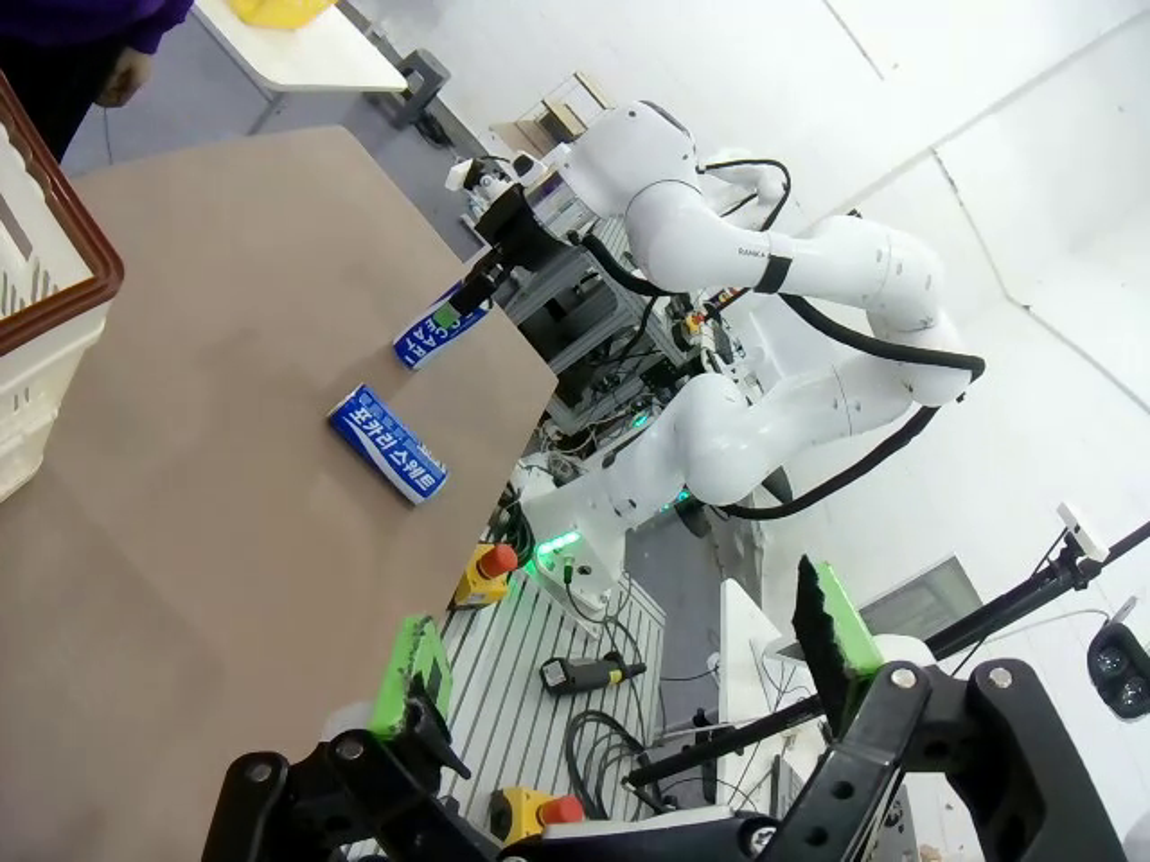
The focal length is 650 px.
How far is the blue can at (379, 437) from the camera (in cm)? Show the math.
Actual size ≈ 13.3 cm
Endpoints: (343, 400), (435, 493)
Size in pixels = √((435 − 343)² + (493 − 400)²) = 131 px
Distance from the camera = focal length × actual size / size in pixels = 650 × 13.3 / 131 = 66.0 cm
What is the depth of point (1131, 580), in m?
1.90
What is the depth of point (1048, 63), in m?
2.91
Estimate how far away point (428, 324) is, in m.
0.77
